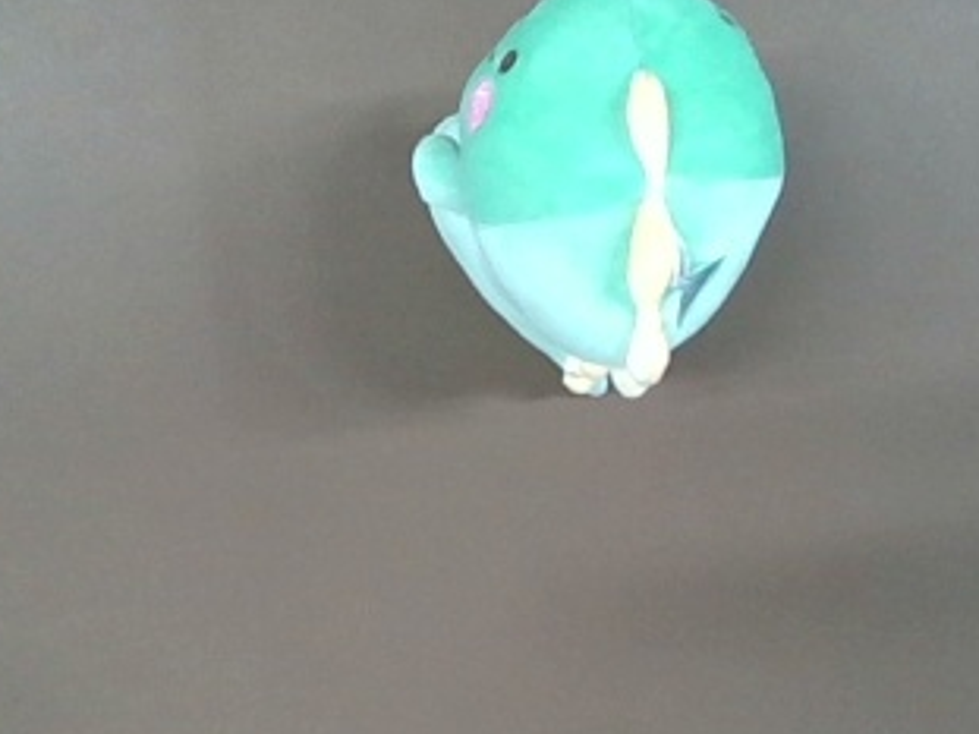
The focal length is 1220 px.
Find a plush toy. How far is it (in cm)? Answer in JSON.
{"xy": [599, 184], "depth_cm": 36.4}
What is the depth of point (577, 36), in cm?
36.9
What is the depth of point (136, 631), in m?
0.58
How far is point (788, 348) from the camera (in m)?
0.55
